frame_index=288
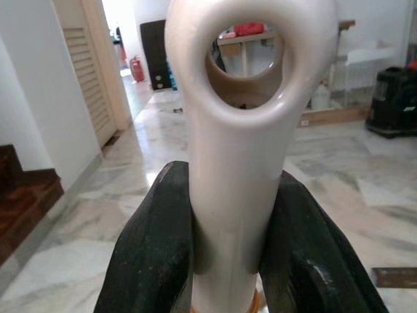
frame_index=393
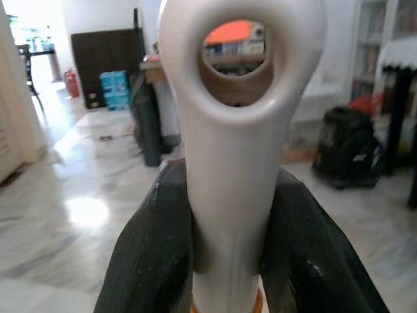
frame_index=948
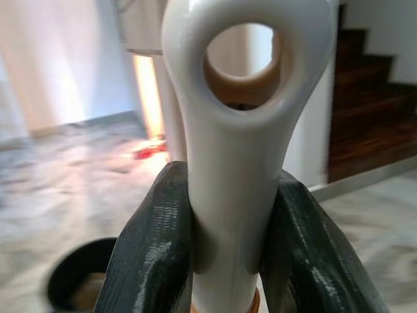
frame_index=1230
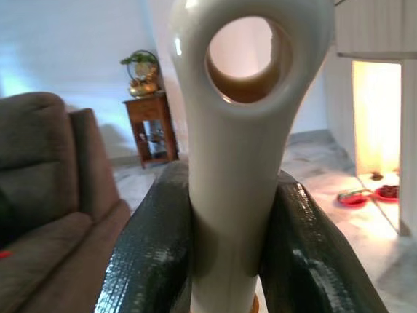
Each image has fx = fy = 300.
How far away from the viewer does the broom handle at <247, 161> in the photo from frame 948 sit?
5.8 centimeters
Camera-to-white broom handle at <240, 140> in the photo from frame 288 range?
5.7 centimeters
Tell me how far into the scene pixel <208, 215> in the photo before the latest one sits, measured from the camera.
6.6 centimeters
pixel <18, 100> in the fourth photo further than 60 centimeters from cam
Yes
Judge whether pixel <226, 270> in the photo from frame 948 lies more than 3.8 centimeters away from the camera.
Yes
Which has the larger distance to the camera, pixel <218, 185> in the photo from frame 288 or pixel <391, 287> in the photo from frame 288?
Pixel <391, 287> in the photo from frame 288
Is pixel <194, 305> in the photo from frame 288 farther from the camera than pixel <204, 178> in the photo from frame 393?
Yes
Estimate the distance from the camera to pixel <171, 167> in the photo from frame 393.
7.7 centimeters
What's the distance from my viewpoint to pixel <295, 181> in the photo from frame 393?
7.8 centimeters
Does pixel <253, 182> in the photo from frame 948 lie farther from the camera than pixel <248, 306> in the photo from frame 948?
No
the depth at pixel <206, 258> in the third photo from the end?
7.6 centimeters
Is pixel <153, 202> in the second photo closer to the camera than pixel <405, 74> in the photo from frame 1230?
Yes
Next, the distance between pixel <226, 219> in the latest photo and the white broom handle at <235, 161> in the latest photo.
1.5 centimeters
